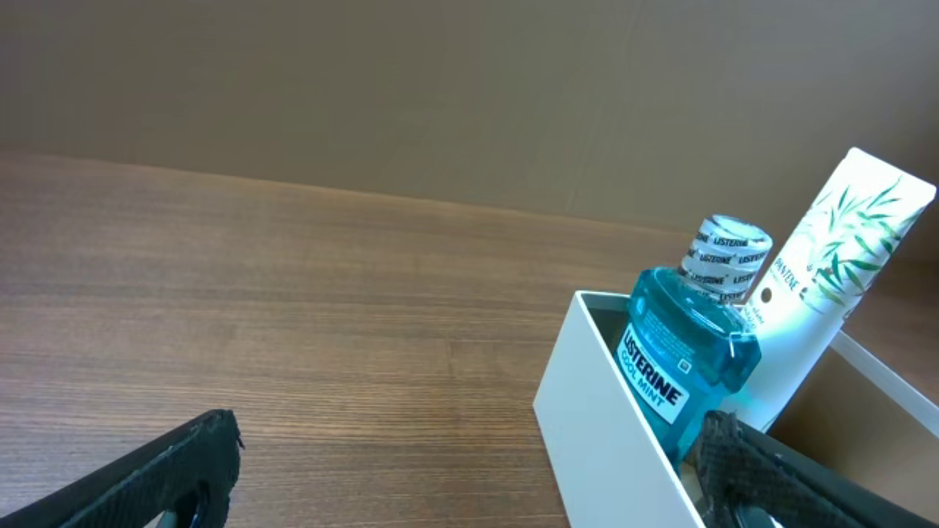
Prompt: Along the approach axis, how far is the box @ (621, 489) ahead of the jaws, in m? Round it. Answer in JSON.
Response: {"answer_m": 0.08}

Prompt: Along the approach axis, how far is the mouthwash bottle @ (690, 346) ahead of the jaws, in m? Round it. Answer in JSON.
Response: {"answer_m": 0.12}

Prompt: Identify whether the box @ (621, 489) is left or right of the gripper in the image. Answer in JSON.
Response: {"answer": "right"}

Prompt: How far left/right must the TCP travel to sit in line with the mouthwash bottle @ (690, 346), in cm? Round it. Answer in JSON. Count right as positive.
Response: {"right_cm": 11}

